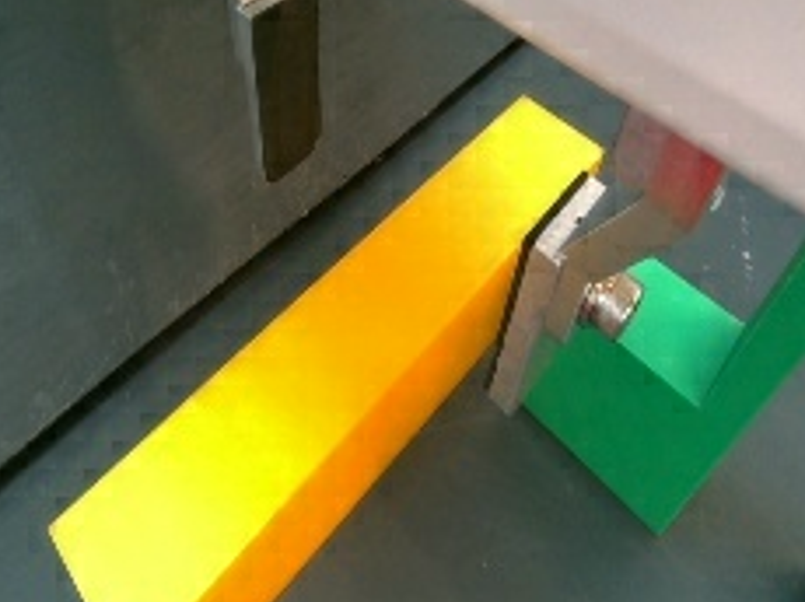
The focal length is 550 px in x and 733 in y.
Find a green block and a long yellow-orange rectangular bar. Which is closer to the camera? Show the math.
Green block: at (652, 411), depth ≈ 15.2 cm
Long yellow-orange rectangular bar: at (183, 544), depth ≈ 13.2 cm
Comparison: 13.2 < 15.2
Answer: long yellow-orange rectangular bar
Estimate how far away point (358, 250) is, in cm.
17.6
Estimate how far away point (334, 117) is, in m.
0.230
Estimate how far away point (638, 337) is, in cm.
15.0
